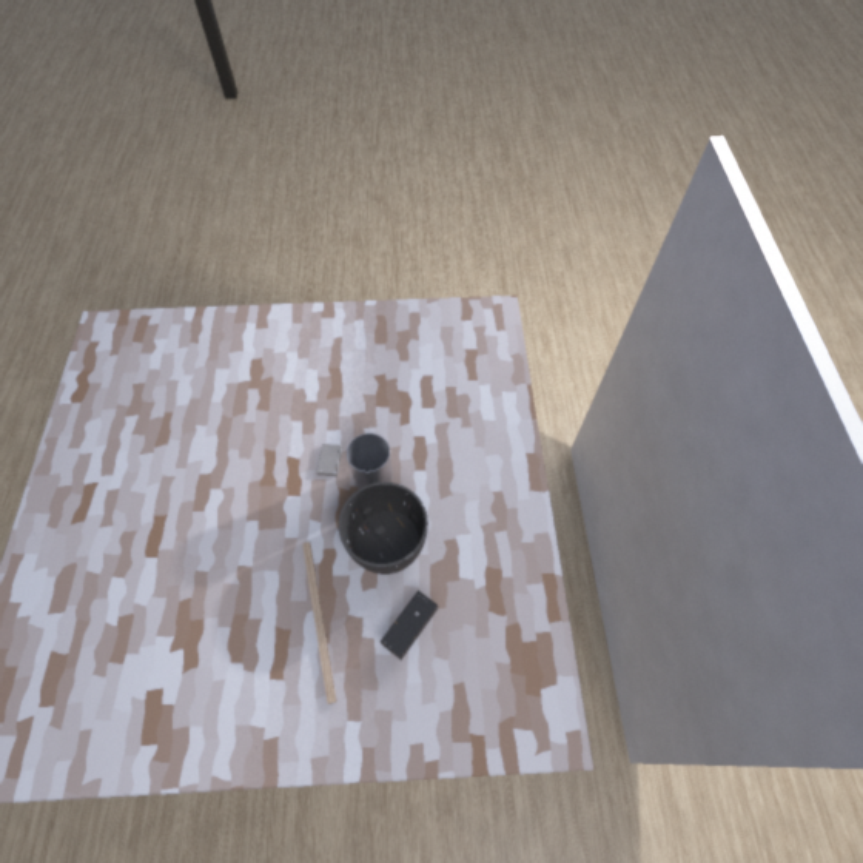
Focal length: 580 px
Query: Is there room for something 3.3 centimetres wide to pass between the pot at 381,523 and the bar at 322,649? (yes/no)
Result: Yes.
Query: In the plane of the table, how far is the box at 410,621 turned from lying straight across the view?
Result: Roughly 54 degrees.
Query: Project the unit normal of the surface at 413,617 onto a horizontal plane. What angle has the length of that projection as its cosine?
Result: Roughly 90 degrees.
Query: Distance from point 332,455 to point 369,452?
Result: Roughly 8.4 centimetres.
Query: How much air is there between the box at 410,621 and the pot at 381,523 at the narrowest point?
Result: Roughly 3.8 centimetres.
